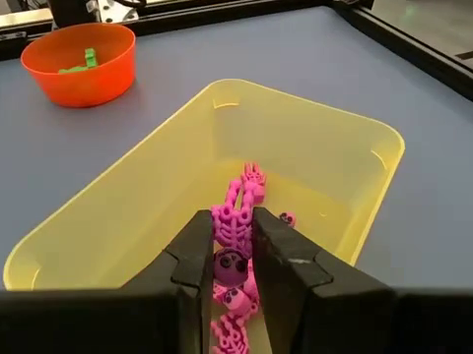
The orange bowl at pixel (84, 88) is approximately 11.3 cm in width.
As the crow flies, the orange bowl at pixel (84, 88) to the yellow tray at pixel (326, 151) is 23.3 cm.
